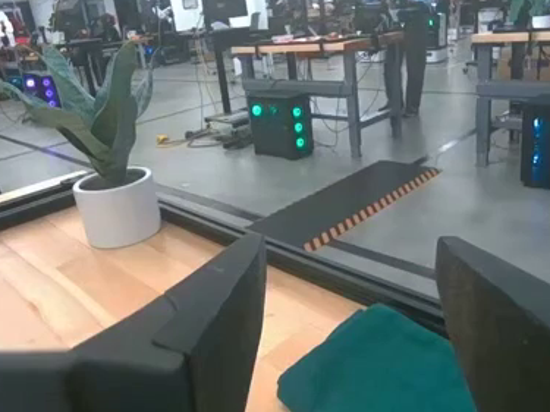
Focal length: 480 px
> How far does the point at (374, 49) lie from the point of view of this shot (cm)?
Looks like 358 cm.
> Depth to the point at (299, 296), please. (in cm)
Close to 44 cm.
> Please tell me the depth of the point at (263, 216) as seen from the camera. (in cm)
About 289 cm from the camera.
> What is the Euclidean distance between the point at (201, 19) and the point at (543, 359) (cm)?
That's roughly 501 cm.
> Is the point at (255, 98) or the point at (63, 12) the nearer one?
Closer: the point at (255, 98)
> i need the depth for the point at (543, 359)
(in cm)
The depth is 7 cm.
